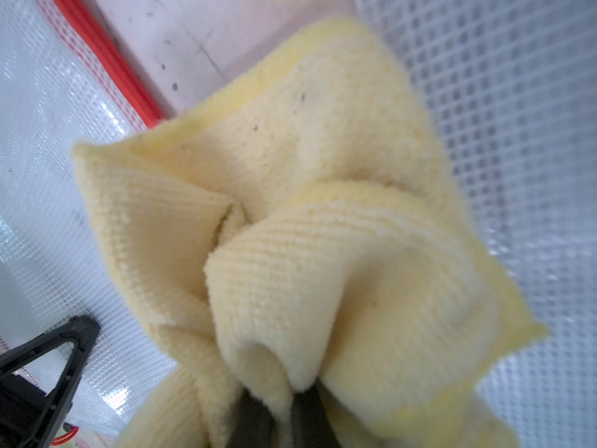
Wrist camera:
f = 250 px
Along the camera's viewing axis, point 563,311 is 7.4 cm out.
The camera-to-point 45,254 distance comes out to 14.4 cm.
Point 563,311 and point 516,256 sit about 2.0 cm from each other.
